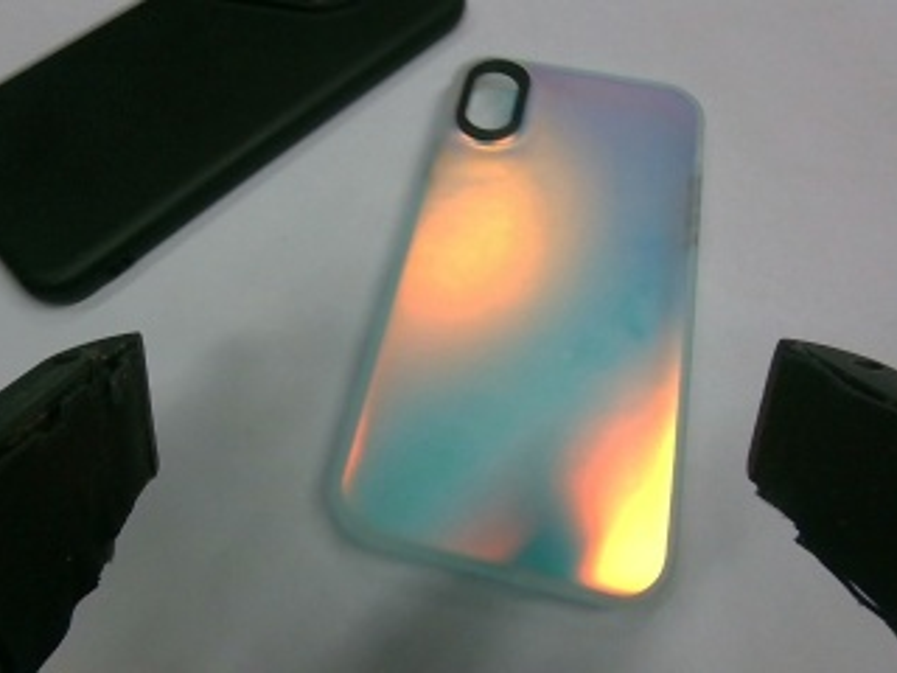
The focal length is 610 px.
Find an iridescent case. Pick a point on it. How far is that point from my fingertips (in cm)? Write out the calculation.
Where the fingertips would meet: pixel (450, 372), depth: about 11.2 cm
Iridescent case: pixel (508, 458), depth: about 14.3 cm
Forward = object depth - fingertip depth = 14.3 - 11.2 = 3.1 cm
Right of the fingertips: about 1.7 cm
Down from the fingertips: about 2.2 cm
Total distance = sqrt(forward^2 + right^2 + down^2) = sqrt(3.1^2 + 1.7^2 + 2.2^2) = 4.2 cm
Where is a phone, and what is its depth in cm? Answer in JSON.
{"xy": [91, 152], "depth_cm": 16.8}
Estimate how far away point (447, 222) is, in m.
0.168
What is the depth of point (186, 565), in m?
0.134
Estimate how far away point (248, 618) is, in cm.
12.9
